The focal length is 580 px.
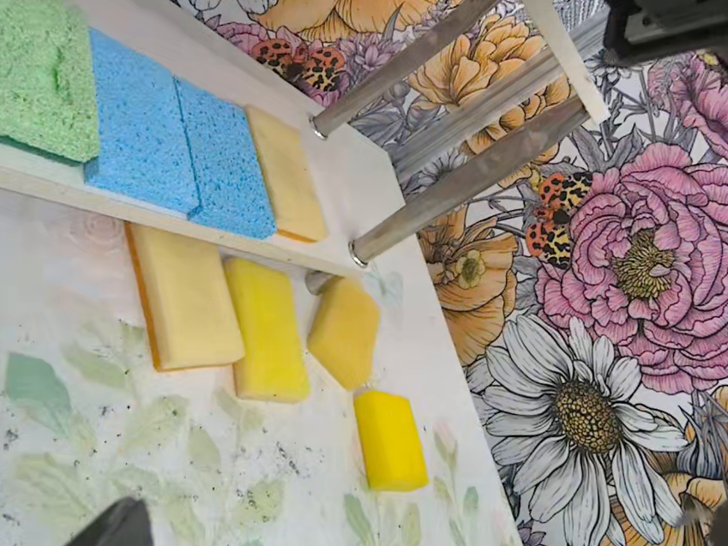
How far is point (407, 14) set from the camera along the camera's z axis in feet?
2.646

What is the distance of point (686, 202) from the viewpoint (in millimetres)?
803

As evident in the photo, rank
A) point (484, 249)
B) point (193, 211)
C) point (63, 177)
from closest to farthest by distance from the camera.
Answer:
1. point (63, 177)
2. point (193, 211)
3. point (484, 249)

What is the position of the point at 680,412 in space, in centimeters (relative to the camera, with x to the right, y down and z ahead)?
(43.7, 17.8, 77.0)

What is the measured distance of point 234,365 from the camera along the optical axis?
0.498 m

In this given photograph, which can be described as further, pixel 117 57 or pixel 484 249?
pixel 484 249

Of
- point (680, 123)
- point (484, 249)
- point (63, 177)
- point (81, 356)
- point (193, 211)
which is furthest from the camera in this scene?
point (484, 249)

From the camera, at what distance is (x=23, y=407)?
14.18 inches

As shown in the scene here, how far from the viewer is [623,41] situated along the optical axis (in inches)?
8.20

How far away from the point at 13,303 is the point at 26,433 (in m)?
0.074

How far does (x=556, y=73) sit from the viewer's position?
3.096 ft

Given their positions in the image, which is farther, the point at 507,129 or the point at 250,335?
the point at 507,129

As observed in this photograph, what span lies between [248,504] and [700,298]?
65.5cm

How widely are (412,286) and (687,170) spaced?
447 mm

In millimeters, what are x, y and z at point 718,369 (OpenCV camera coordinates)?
(484, 122, 751)

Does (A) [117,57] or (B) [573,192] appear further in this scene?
(B) [573,192]

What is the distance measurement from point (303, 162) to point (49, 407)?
0.930ft

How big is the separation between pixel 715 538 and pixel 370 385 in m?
0.566

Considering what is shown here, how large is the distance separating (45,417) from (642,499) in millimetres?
730

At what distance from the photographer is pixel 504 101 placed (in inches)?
38.73

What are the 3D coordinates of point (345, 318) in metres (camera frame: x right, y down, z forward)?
(-0.016, 0.041, 0.619)

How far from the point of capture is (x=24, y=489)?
1.127 feet

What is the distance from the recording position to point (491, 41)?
2.968 ft
